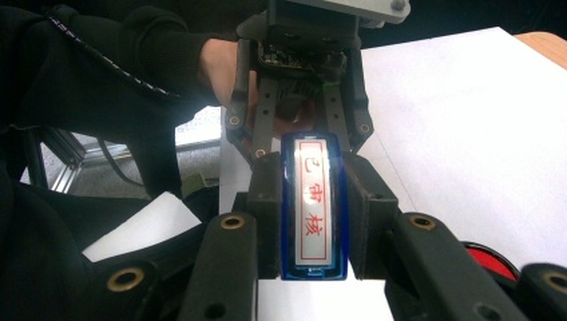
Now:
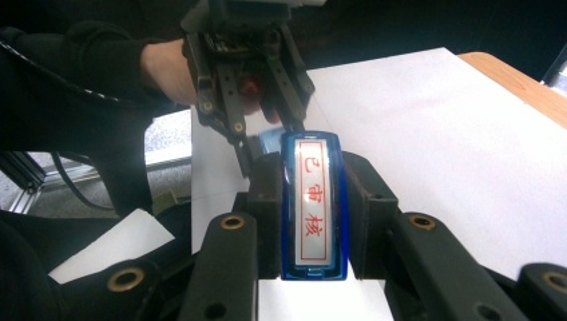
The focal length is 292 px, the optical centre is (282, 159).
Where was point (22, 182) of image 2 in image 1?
[65, 158]
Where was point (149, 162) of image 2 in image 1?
[180, 143]
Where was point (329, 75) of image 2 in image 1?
[368, 57]
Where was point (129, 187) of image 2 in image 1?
[159, 169]
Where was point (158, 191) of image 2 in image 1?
[187, 172]
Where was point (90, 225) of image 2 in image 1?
[122, 205]
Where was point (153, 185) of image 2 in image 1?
[182, 165]
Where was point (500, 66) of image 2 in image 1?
out of view
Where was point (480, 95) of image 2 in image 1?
[540, 81]
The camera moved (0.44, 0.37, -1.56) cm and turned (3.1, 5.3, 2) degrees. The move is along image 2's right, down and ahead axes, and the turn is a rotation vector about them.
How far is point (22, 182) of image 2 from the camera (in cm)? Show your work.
Same point in image 1: (65, 158)
Lens distortion: small
Without the rotation = (65, 158) rotated by (-3.1, -5.3, -2) degrees = (20, 183)
Disparity in x = 20 - 22 = -2 px, too small to triangulate
Estimated depth ≈ 129.8 cm
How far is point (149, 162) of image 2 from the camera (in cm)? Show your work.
Same point in image 1: (180, 143)
Lens distortion: small
Without the rotation = (180, 143) rotated by (-3.1, -5.3, -2) degrees = (148, 163)
Disparity in x = 148 - 149 = -1 px, too small to triangulate
Estimated depth ≈ 141.2 cm
